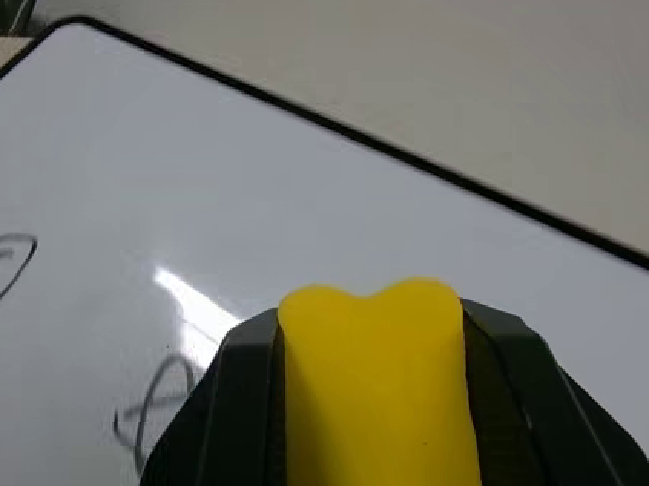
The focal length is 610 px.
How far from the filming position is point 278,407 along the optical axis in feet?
0.255

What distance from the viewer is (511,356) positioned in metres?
0.078

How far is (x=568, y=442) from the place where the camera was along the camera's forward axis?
0.210ft

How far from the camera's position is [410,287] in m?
0.101

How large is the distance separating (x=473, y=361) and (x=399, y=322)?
13 millimetres

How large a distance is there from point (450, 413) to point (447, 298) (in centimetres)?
2.0

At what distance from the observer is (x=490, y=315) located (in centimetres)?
9.6

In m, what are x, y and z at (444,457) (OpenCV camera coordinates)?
(0.016, 0.030, 0.082)

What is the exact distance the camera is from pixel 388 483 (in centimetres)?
8.1

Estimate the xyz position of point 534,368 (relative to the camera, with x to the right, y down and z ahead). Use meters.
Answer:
(0.026, 0.016, 0.076)

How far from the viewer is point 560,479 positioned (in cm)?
6.0

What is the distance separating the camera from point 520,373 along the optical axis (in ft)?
0.245

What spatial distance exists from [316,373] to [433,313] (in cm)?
2.1

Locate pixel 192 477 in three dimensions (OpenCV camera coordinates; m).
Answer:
(-0.014, 0.025, 0.062)

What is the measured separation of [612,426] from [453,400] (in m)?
0.024

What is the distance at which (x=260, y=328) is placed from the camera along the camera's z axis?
93 millimetres
